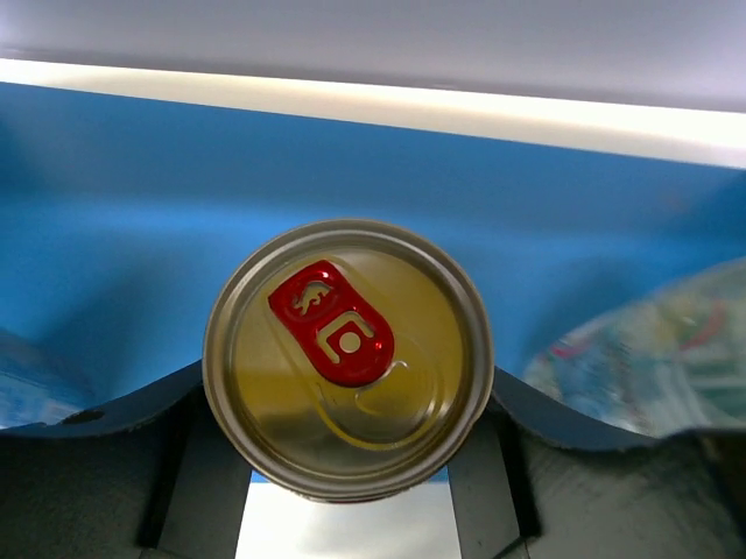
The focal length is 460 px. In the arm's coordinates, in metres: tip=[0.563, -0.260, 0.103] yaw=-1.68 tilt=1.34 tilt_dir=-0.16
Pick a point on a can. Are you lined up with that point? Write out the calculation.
Can: at (347, 354)
Where the gripper would land if lowered vertically: (353, 336)
Gap right in the picture ≈ -0.008 m
Gap up in the picture ≈ -0.024 m
Picture right, in the arm's axes = (cos(yaw), sin(yaw)) = (cos(-1.68), sin(-1.68)) = (-0.109, -0.994)
Picture up, in the arm's axes = (-sin(yaw), cos(yaw)) = (0.994, -0.109)
Move = gap right · picture right + gap up · picture up = -0.008 · (-0.109, -0.994) + (-0.024) · (0.994, -0.109) = (-0.023, 0.011) m
New position = tip + move = (0.563, -0.260) + (-0.023, 0.011) = (0.540, -0.249) m
Length of the move = √((-0.023)² + 0.011²) = 0.025 m
Lined up (within 0.02 m)? 0.025 ≥ 0.02, so no
